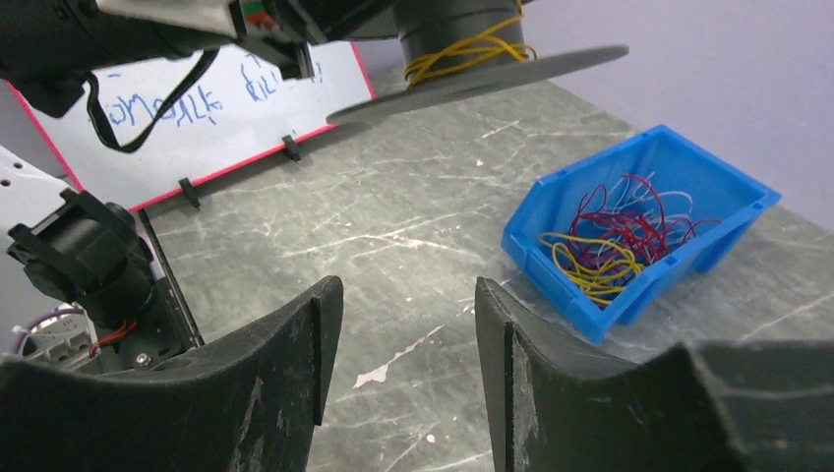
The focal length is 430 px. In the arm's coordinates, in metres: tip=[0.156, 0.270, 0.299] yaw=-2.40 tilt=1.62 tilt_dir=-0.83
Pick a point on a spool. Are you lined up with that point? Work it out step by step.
Spool: at (436, 22)
Going straight down, the gripper lands: below the picture
Offset right in the picture ≈ 0.012 m
Offset up in the picture ≈ 0.170 m
Picture right, in the arm's axes = (cos(yaw), sin(yaw)) = (cos(-2.40), sin(-2.40)) = (-0.737, -0.675)
Picture up, in the arm's axes = (-sin(yaw), cos(yaw)) = (0.675, -0.737)
Move = offset right × picture right + offset up × picture up = 0.012 × (-0.737, -0.675) + 0.170 × (0.675, -0.737) = (0.106, -0.133) m
Goal = tip + move = (0.156, 0.270) + (0.106, -0.133) = (0.262, 0.137) m
Length of the move = √(0.106² + (-0.133)²) = 0.170 m
Lined up (within 0.02 m)? 0.170 ≥ 0.02, so no
